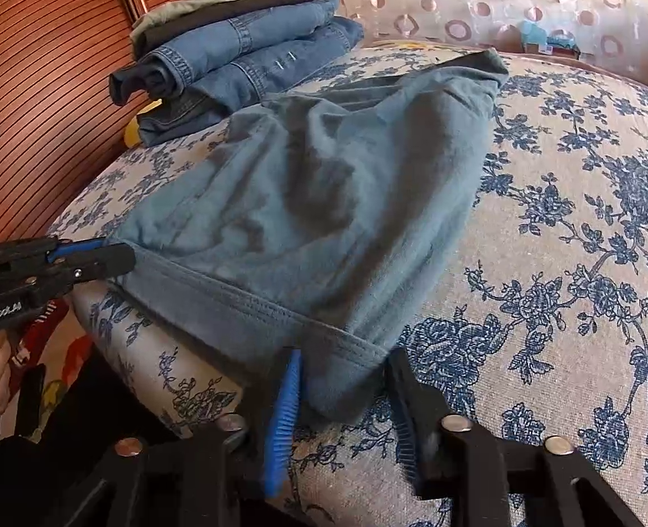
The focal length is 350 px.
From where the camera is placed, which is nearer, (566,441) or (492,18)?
(566,441)

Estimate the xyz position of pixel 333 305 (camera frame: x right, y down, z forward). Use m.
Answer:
(0.004, 0.017, 0.135)

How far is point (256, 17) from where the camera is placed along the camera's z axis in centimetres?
29.9

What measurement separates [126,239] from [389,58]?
0.364 meters

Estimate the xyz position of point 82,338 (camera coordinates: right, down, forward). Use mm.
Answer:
(-463, 138, 533)

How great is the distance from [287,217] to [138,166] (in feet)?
0.837

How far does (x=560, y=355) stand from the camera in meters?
0.110

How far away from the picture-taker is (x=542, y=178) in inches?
6.92

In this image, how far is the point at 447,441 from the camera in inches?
2.76

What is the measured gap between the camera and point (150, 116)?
1.174 feet

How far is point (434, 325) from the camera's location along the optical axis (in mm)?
135

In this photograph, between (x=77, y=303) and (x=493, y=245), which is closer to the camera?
(x=493, y=245)

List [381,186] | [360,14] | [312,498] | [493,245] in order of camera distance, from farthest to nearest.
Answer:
[360,14]
[381,186]
[493,245]
[312,498]

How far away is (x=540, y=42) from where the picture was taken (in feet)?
4.185

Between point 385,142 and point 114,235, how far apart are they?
0.602ft

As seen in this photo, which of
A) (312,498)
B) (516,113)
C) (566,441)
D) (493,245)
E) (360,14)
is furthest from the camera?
(360,14)

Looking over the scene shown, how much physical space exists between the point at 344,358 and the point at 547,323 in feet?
0.281

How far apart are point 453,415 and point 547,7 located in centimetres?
214.4

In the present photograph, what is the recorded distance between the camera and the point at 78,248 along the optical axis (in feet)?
0.584

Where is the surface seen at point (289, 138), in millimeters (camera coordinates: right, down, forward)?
(-24, -87, 230)

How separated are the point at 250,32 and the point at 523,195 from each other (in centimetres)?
30.8

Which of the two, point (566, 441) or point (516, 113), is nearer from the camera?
point (566, 441)

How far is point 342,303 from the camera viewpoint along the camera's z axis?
0.437 ft
